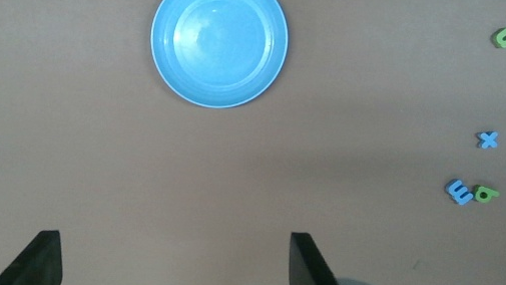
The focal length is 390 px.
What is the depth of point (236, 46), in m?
0.586
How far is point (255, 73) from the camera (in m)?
0.586
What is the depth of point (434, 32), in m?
0.572
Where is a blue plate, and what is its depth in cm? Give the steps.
Pixel: (219, 30)
Edges: (151, 39), (287, 39)
Size in pixels = 287 − 151 = 136 px
True size ≈ 19.8 cm
Depth = focal length × true size ÷ size in pixels = 390 × 19.8 ÷ 136 = 56.8 cm
